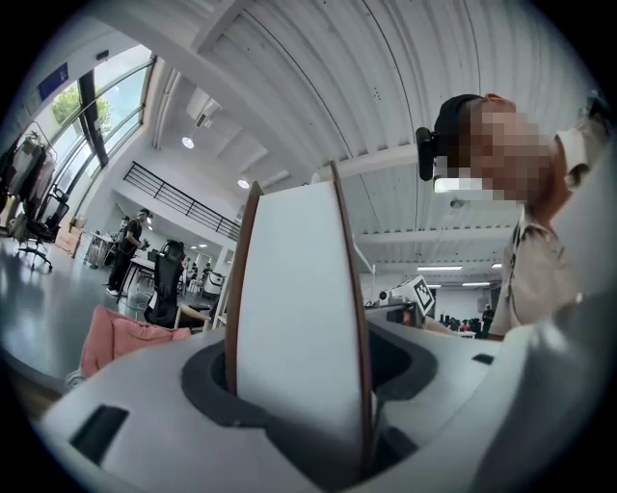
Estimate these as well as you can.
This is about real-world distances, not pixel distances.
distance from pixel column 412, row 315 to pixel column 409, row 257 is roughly 4.55 m
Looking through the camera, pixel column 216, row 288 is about 5.23 m away.
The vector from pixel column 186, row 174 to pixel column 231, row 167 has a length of 2.11 m.
